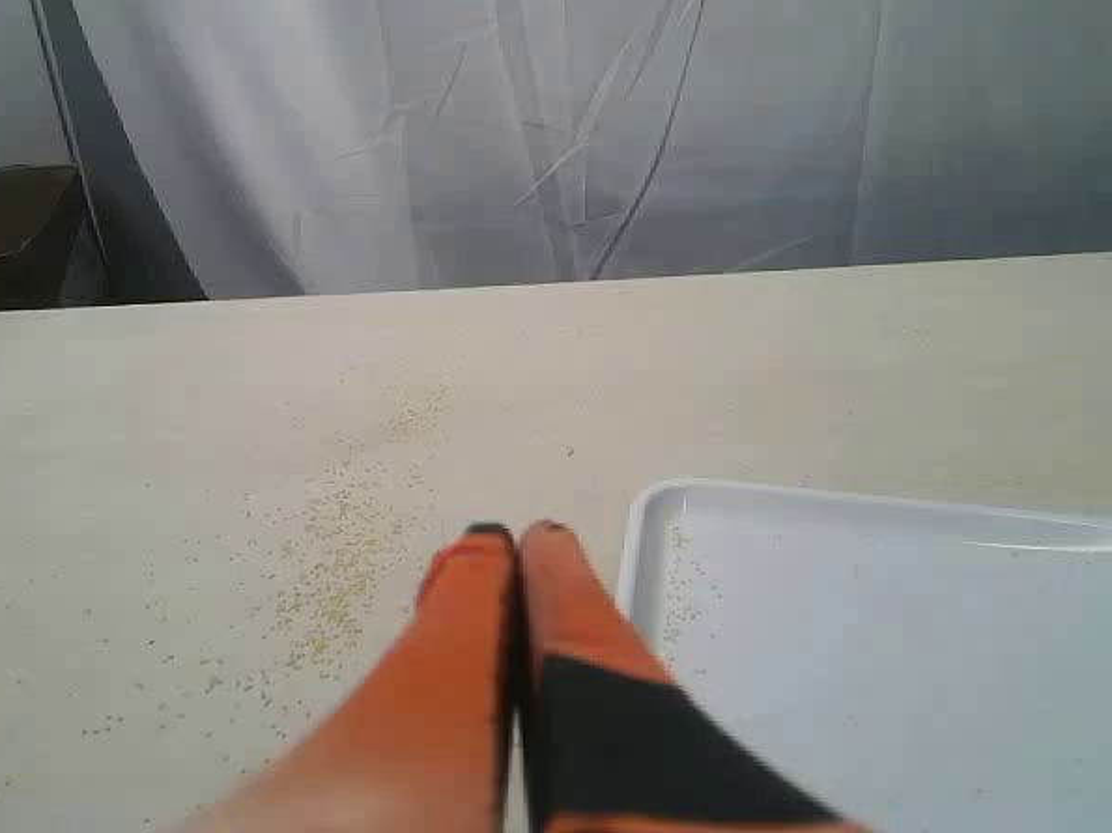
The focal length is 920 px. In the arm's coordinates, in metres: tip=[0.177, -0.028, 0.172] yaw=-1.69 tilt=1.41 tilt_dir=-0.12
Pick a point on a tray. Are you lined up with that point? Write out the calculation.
Tray: at (888, 647)
Going straight down, the gripper lands: below the image
Gap right in the image ≈ 0.145 m
Gap up in the image ≈ 0.169 m
Image right, in the arm's axes = (cos(yaw), sin(yaw)) = (cos(-1.69), sin(-1.69)) = (-0.119, -0.993)
Image up, in the arm's axes = (-sin(yaw), cos(yaw)) = (0.993, -0.119)
Move = gap right · image right + gap up · image up = 0.145 · (-0.119, -0.993) + 0.169 · (0.993, -0.119) = (0.151, -0.164) m
New position = tip + move = (0.177, -0.028) + (0.151, -0.164) = (0.328, -0.192) m
Length of the move = √(0.151² + (-0.164)²) = 0.223 m
Lined up (within 0.02 m)? 0.223 ≥ 0.02, so no
